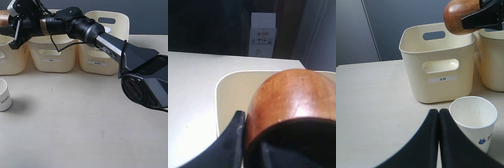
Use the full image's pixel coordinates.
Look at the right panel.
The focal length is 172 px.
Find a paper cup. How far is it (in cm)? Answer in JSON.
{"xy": [473, 121], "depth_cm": 32.4}
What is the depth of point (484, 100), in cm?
30.8
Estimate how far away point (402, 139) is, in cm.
36.4
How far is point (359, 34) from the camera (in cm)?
100.8
